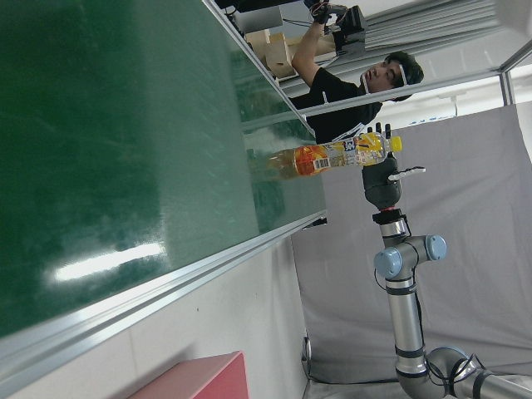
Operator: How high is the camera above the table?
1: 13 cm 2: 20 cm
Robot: 1
